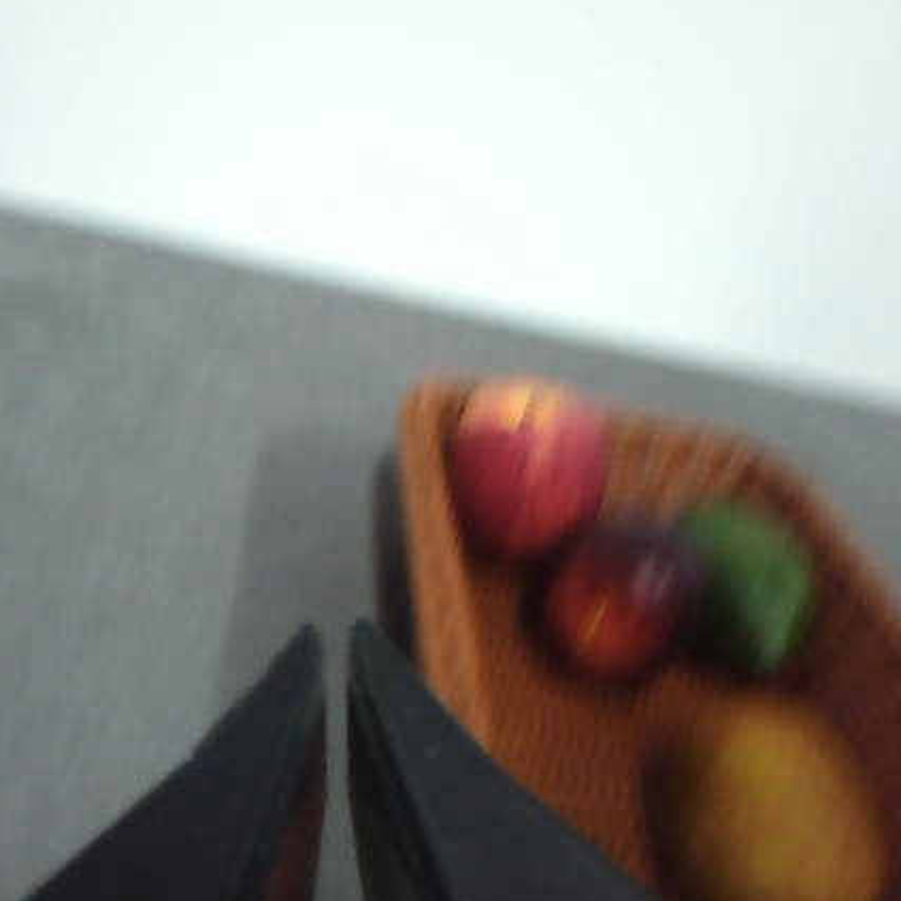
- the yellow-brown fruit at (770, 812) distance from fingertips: 21.5 centimetres
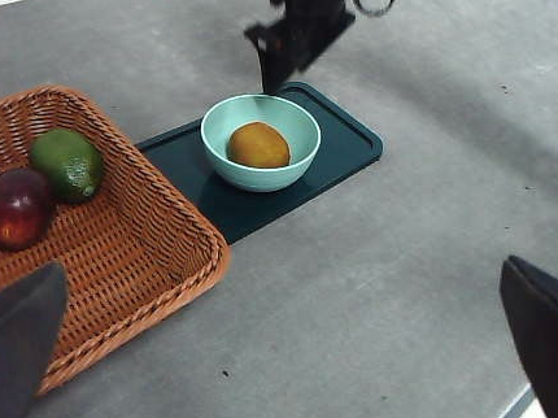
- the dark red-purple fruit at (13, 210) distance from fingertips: 41.7 centimetres
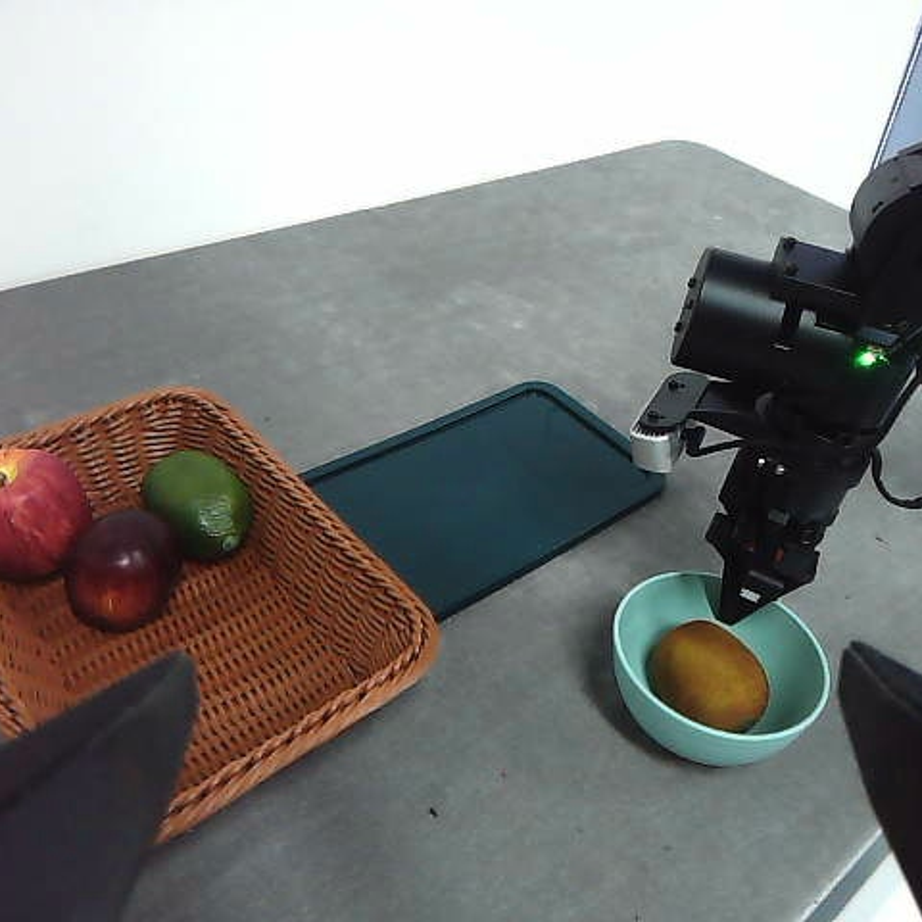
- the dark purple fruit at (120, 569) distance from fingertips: 41.7 centimetres
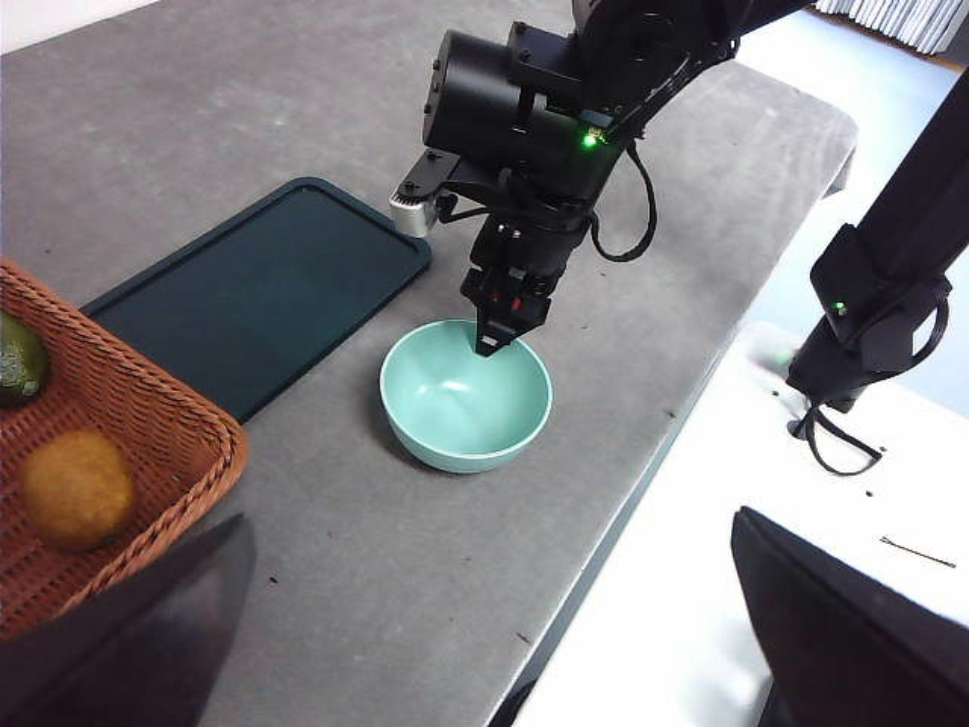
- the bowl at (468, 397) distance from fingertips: 40.1 centimetres
